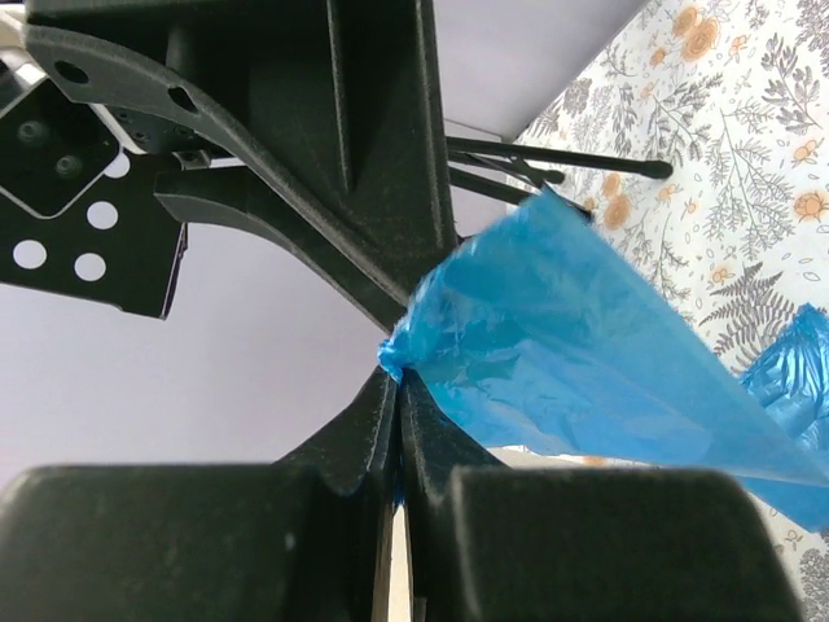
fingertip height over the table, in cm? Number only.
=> 33.3
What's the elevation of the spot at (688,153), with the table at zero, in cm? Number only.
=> 0.0
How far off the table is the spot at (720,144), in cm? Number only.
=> 0.0
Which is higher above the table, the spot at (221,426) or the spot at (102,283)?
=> spot at (102,283)
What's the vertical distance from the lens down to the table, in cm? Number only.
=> 38.3
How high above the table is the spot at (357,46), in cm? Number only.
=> 36.6
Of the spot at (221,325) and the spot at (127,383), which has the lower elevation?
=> spot at (221,325)
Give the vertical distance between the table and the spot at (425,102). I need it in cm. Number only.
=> 34.9
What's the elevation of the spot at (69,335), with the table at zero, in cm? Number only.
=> 55.2
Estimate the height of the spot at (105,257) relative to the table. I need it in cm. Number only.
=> 48.6
